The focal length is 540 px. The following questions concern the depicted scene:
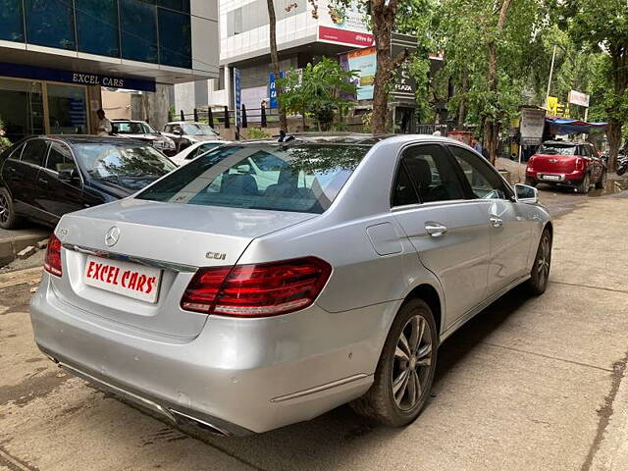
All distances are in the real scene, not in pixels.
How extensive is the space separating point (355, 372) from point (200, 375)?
28.3 inches

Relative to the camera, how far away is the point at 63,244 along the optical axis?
2.76m

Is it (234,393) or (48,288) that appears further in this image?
(48,288)

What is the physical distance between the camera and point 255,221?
8.02ft

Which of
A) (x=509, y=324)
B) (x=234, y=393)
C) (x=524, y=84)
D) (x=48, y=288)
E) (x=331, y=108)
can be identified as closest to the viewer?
(x=234, y=393)

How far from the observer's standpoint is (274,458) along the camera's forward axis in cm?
269

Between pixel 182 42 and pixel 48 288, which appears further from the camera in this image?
pixel 182 42

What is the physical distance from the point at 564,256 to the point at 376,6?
15.8 feet

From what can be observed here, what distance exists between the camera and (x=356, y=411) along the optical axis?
281 cm

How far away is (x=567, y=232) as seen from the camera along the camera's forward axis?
9.64m

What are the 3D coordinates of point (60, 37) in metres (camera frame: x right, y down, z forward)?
(-6.60, -5.15, 14.14)

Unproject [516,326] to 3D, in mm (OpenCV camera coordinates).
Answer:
(1729, 774, 4637)

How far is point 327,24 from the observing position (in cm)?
3406

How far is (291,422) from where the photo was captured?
229cm

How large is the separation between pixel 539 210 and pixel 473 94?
13.3m

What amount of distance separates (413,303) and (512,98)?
16.8 m

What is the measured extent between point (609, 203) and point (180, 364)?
1518cm

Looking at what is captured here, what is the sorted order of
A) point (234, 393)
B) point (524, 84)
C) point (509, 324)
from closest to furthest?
1. point (234, 393)
2. point (509, 324)
3. point (524, 84)

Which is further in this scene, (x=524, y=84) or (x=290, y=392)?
(x=524, y=84)

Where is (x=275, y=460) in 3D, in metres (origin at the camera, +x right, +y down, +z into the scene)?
(-0.19, 1.11, 2.67)

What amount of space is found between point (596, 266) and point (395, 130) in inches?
601

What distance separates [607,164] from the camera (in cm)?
2602

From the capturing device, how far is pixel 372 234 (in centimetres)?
265
